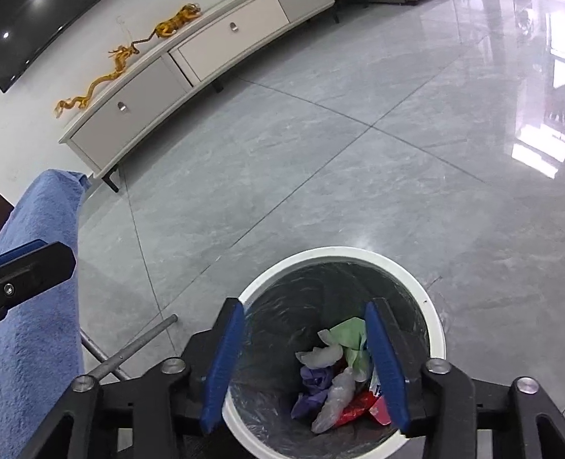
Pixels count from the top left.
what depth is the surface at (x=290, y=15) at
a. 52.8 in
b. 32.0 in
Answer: a.
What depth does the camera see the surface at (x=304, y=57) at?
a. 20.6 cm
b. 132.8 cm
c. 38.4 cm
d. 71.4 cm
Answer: b.
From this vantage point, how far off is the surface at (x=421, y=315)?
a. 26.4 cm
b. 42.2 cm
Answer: a.
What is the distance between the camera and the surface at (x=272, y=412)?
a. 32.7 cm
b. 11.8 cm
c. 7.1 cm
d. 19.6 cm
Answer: a.
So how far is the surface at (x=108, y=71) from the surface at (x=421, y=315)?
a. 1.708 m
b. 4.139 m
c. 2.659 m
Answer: a.
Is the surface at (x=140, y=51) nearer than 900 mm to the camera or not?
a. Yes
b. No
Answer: b.
